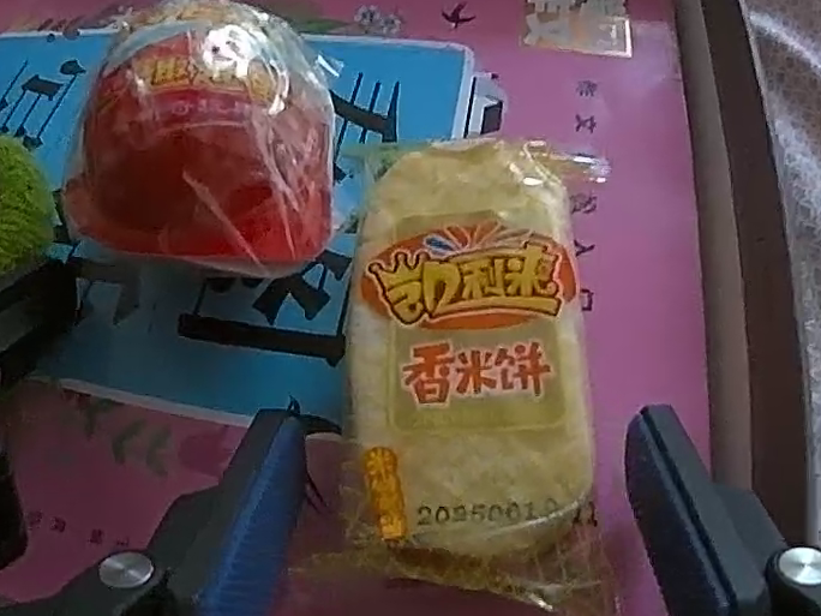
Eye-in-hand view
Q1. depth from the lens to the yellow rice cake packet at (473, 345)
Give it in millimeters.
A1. 118

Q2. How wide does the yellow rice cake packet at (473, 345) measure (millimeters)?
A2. 39

